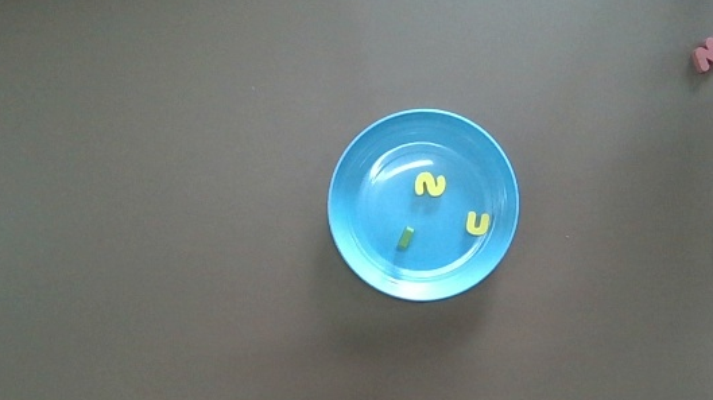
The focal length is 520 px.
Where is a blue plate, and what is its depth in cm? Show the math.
Position in the image: (406, 232)
Edges: (356, 272), (490, 138)
Span in pixels = sqrt((490 - 356)^2 + (272 - 138)^2) = 190 px
Actual span: about 19.5 cm
Distance = focal length * actual span / span in pixels = 520 * 19.5 / 190 = 53.4 cm
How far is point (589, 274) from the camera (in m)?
0.571
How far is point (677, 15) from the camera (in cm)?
54.4
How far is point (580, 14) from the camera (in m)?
0.544
